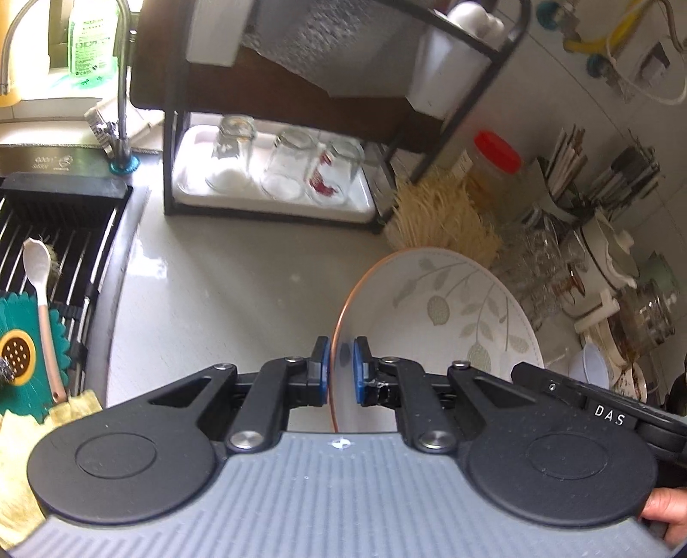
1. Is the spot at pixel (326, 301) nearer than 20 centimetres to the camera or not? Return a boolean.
False
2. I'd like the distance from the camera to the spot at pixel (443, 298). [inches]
8.5 inches.
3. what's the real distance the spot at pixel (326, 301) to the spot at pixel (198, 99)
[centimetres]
27.9 centimetres.
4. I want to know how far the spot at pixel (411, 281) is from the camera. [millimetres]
204 millimetres.
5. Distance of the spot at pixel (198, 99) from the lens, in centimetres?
30.5 centimetres.
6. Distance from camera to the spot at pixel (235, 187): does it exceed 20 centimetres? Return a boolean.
True
